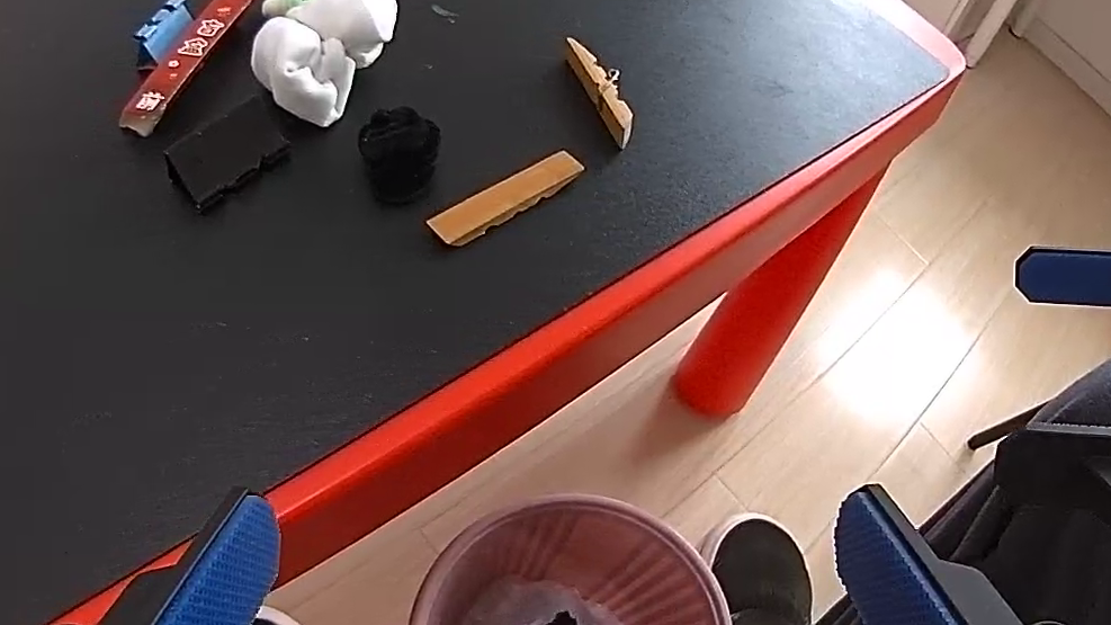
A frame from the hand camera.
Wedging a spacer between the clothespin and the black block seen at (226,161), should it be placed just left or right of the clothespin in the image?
left

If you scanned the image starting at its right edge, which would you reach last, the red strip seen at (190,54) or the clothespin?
the red strip

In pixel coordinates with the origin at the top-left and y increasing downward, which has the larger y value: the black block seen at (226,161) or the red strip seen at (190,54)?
the black block

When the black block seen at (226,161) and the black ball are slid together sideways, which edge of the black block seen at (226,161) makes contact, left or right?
right

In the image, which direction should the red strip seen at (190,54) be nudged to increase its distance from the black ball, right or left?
left

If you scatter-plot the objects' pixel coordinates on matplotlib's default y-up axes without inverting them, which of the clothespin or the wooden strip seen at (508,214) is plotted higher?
the wooden strip

